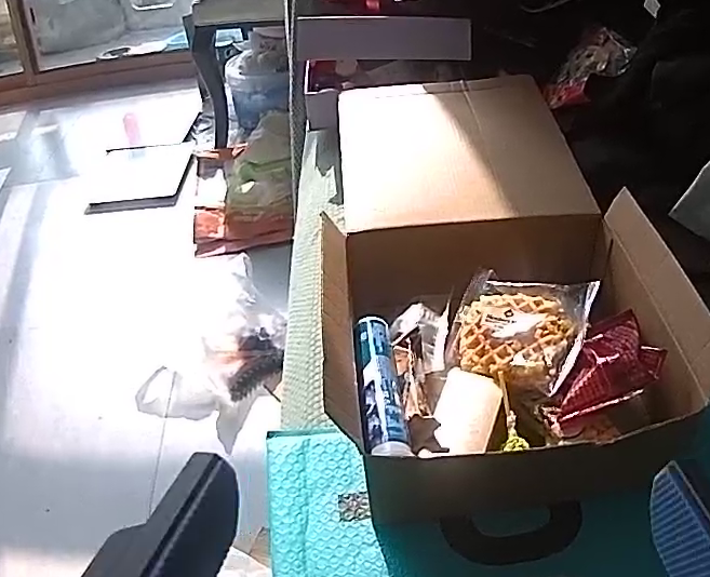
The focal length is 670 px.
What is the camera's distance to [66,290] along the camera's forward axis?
4.382ft

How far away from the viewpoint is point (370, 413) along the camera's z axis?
0.45m

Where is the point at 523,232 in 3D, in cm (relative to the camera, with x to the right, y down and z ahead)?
(15.0, -5.0, 57.9)

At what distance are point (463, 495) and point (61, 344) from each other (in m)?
1.02

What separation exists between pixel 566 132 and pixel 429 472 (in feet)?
1.38

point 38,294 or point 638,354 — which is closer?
point 638,354

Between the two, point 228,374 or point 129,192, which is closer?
point 228,374

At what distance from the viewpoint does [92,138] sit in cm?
184.4

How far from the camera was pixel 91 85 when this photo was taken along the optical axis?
2150 millimetres

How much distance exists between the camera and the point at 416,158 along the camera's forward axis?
0.64m

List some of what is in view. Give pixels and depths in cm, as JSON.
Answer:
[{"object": "waffle packet", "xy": [520, 327], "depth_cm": 49.5}]

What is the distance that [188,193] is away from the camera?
5.121ft

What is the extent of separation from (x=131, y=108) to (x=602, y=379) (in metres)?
1.87

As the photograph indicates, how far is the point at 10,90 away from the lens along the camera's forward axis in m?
2.14

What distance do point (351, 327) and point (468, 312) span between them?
11.2cm

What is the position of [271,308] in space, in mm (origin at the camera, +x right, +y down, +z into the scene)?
(-156, 37, 1235)

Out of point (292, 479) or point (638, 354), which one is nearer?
point (638, 354)

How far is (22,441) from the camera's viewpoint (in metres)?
1.04
